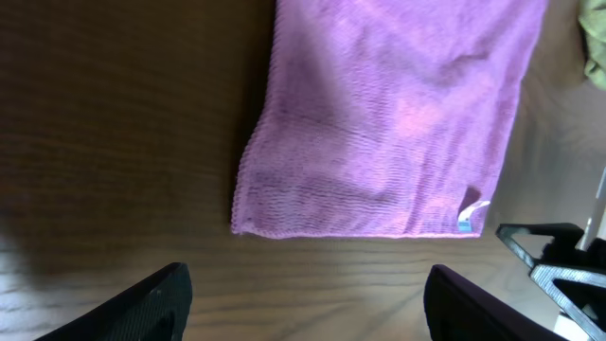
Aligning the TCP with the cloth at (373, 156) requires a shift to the right.
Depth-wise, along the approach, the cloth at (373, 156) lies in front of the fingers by 98mm.
